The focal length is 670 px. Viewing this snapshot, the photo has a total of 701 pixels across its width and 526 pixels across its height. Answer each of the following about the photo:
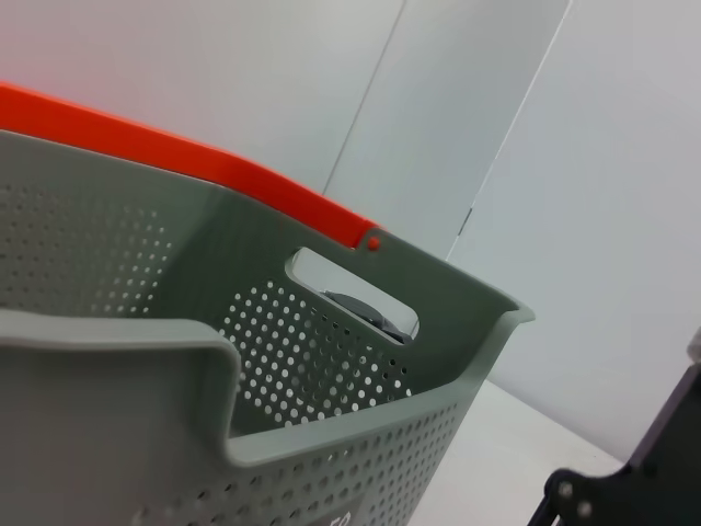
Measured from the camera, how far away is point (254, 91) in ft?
1.735

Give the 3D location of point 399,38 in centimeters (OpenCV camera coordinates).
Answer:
(5.4, -22.1, 64.9)

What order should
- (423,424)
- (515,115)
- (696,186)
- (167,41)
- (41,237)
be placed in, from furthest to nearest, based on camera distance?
(515,115) → (696,186) → (167,41) → (41,237) → (423,424)

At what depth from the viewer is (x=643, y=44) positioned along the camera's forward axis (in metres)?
0.851

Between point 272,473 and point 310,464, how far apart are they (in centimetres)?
2.0

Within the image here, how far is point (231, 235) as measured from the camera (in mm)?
490

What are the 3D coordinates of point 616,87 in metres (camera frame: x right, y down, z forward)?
(0.351, -0.233, 0.868)

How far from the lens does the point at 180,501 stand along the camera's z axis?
0.566 feet

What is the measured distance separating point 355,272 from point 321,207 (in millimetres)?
54

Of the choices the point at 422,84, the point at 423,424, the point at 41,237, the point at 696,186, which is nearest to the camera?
the point at 423,424

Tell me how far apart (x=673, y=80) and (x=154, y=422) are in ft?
2.834

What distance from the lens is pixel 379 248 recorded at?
44.7 cm

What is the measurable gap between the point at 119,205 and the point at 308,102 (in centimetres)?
22.2

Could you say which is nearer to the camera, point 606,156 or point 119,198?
point 119,198

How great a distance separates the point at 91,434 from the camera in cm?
13.8

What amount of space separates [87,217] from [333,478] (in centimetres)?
25.4

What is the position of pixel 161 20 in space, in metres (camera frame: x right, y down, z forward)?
(-0.118, -0.160, 0.436)

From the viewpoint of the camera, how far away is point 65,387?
126 millimetres

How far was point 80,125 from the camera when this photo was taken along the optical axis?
383mm

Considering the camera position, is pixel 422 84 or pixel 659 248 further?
pixel 659 248

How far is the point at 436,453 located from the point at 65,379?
25.8cm

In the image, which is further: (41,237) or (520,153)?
(520,153)

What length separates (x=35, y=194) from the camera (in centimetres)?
37.9
